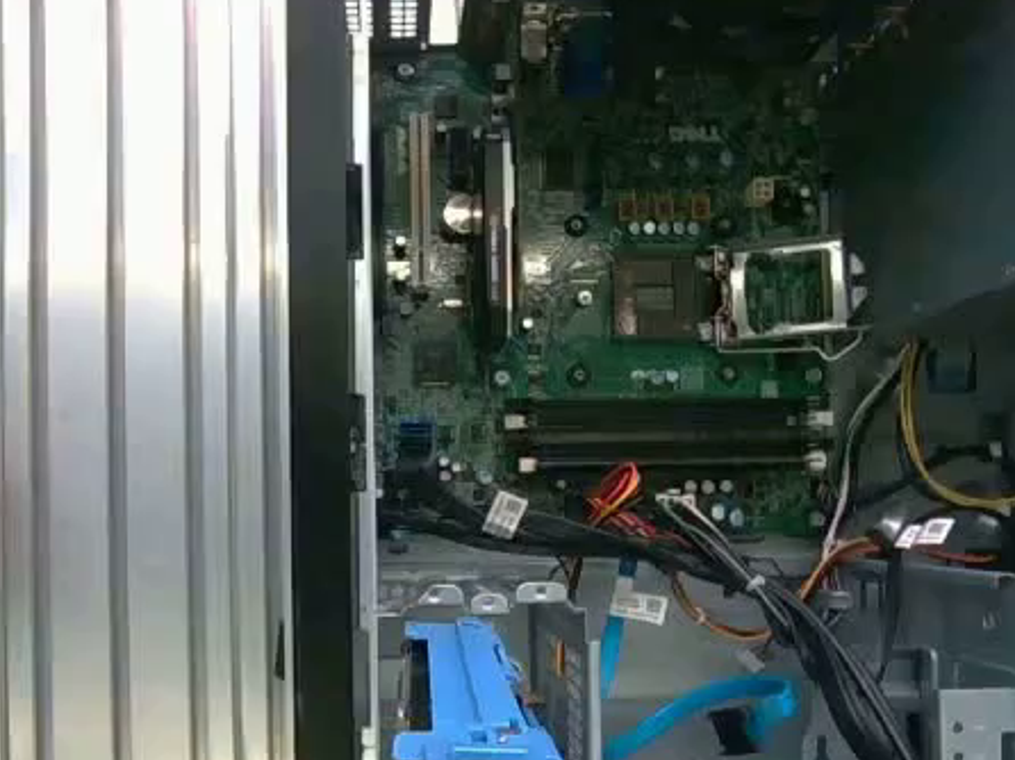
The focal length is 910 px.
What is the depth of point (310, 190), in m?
0.289
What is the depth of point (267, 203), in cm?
47.2
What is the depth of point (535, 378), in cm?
44.7
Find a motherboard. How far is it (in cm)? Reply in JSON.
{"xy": [608, 265], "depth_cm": 45.0}
